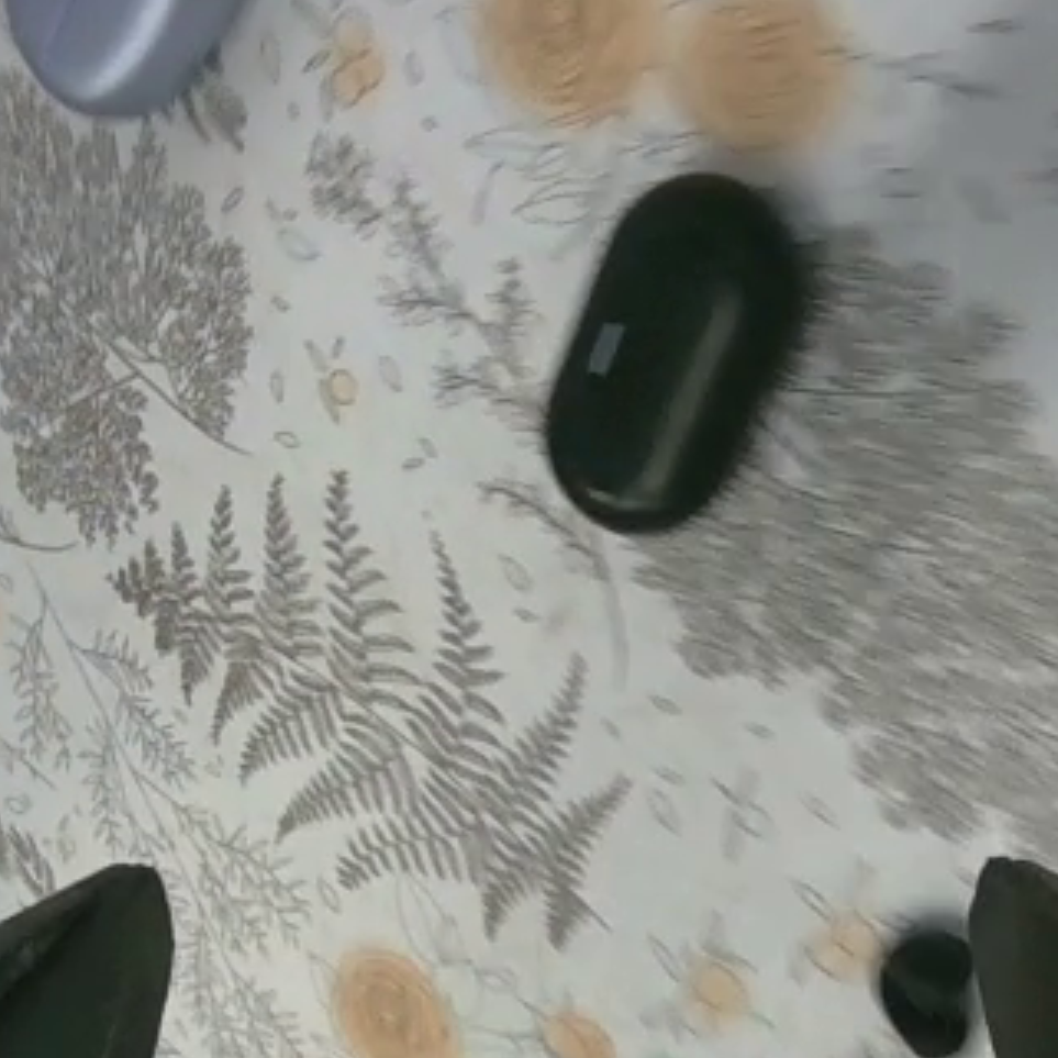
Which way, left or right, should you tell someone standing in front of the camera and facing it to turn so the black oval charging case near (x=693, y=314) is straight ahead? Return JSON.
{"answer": "left"}

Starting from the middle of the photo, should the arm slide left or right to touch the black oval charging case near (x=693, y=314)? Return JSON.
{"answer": "right"}

